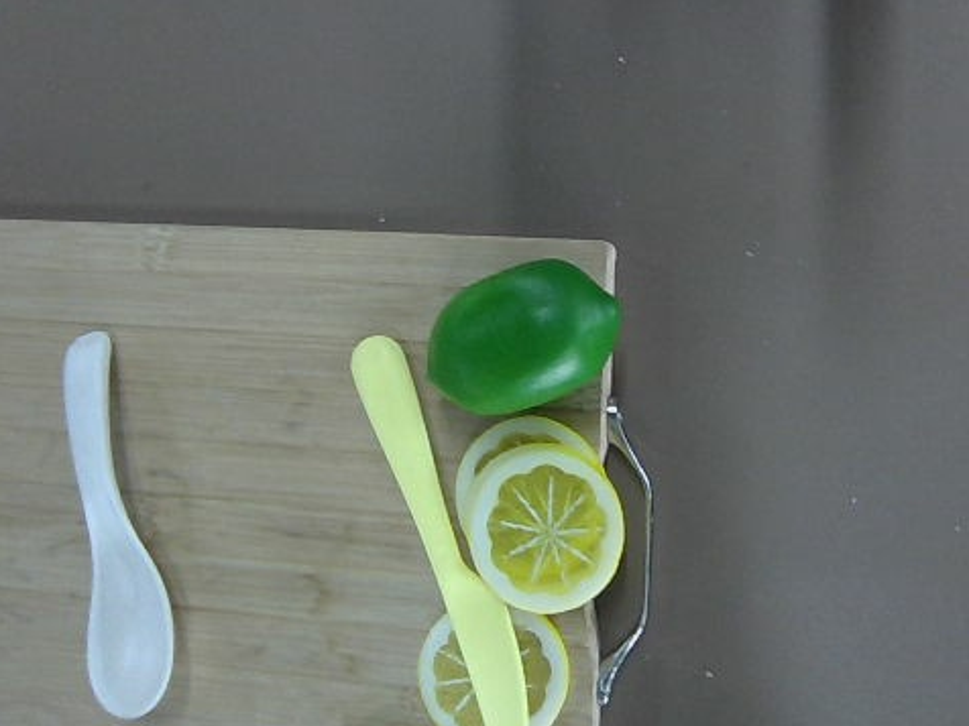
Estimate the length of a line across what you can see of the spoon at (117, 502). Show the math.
Physical span ≈ 15.0 cm
Opposite edges: (102, 331), (136, 716)
Apparent span = √((136 − 102)² + (716 − 331)²) = 386 px
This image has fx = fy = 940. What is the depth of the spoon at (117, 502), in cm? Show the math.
Depth = focal length × physical span / apparent span = 940 × 15.0 / 386 = 36.5 cm
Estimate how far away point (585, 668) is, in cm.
35.6
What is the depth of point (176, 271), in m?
0.38
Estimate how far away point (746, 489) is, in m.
0.36
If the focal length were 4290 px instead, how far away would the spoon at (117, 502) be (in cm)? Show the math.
Depth = focal length × physical span / apparent span = 4290 × 15.0 / 386 = 166.7 cm
